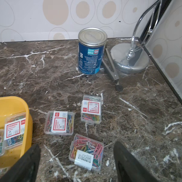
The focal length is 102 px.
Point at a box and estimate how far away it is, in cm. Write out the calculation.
Location: (87, 150)
Endpoints: (70, 146), (102, 158)
Size in the image = √((102 − 70)² + (158 − 146)²) = 34 px
Real size ≈ 7.0 cm
Distance from the camera = focal length × real size ÷ size in the image = 102 × 7.0 ÷ 34 = 21.0 cm
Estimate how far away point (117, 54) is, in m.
0.389
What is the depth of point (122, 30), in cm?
50.0
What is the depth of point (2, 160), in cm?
22.2
